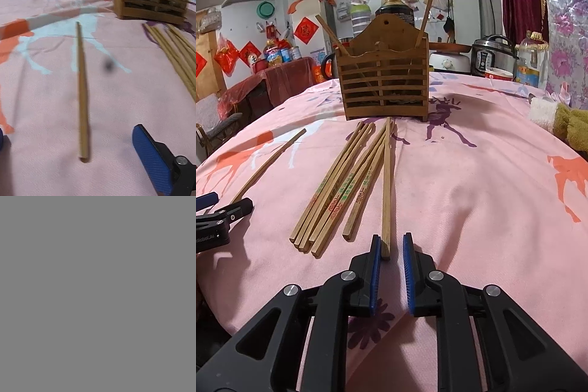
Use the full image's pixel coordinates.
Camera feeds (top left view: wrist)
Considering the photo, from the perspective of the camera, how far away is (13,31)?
0.637 feet

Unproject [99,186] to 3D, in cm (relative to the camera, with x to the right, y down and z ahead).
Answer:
(0.3, 5.7, 9.4)

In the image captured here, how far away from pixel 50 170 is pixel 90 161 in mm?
27

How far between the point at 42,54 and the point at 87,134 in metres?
0.110

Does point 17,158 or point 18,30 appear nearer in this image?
point 17,158

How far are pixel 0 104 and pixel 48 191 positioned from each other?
8.4 cm

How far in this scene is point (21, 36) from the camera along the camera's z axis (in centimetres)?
19.5

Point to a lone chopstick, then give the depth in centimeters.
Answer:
(83,92), 14.4 centimeters

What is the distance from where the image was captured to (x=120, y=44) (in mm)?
205

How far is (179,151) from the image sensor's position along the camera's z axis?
0.380ft

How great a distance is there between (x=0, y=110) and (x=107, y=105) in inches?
3.62

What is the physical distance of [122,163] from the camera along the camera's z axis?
106mm

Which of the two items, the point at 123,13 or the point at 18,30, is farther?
the point at 123,13

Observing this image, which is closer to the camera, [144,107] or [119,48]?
[144,107]

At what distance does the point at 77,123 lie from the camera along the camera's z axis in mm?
123

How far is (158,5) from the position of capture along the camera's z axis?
0.808 feet

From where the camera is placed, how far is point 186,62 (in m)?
0.200

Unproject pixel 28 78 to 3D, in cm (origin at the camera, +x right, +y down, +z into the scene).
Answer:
(-6.7, -1.9, 14.6)
